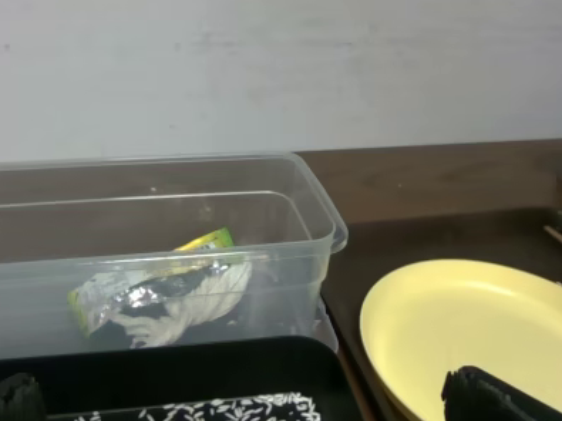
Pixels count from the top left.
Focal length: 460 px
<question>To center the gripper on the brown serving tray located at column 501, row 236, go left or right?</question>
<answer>right</answer>
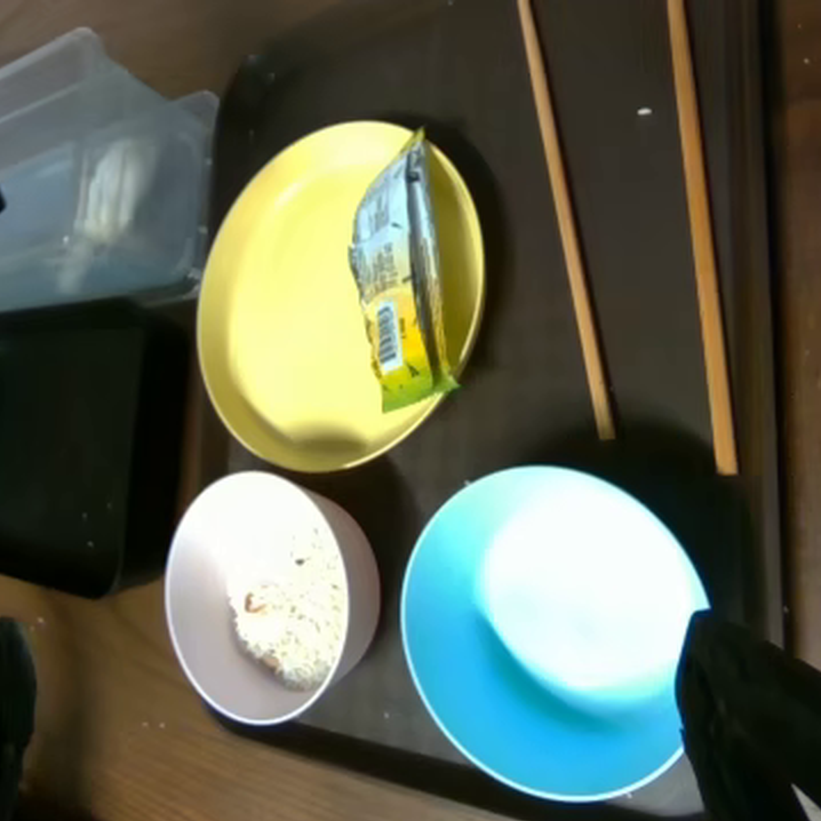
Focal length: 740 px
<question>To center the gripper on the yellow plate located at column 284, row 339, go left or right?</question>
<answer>left</answer>
